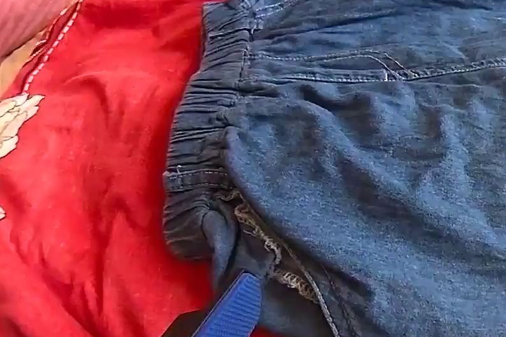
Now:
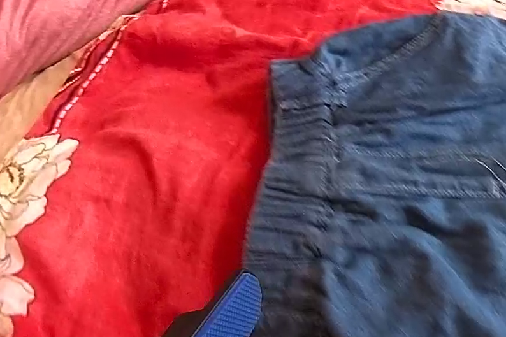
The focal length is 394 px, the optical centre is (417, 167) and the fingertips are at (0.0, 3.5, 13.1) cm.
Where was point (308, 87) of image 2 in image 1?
[232, 18]
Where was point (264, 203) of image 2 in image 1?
[188, 96]
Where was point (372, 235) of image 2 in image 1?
[271, 106]
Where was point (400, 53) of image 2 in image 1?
out of view
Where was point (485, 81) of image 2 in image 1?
out of view
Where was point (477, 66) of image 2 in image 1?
out of view
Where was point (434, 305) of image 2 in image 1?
[317, 152]
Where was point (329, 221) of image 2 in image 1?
[238, 101]
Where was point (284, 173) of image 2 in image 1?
[206, 75]
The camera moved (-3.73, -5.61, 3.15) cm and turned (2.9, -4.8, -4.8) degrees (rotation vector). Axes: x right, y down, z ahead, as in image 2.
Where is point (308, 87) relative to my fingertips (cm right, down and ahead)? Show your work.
In image 1: (232, 18)
Lens distortion: too large to triangulate
Depth by eye: about 23.7 cm
Right of the camera: about -6.8 cm
Down from the camera: about -5.1 cm
Offset = (right, down, depth) - fingertips = (-6.8, -5.1, 23.7) - (0.0, 3.5, 13.1) = (-6.8, -8.6, 10.6) cm
Between the fingers? no
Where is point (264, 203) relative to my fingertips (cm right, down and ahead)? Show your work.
In image 1: (188, 96)
Lens distortion: too large to triangulate
Depth by eye: about 17.3 cm
Right of the camera: about -7.1 cm
Down from the camera: about 1.7 cm
Offset = (right, down, depth) - fingertips = (-7.1, 1.7, 17.3) - (0.0, 3.5, 13.1) = (-7.1, -1.8, 4.2) cm
Between the fingers? no
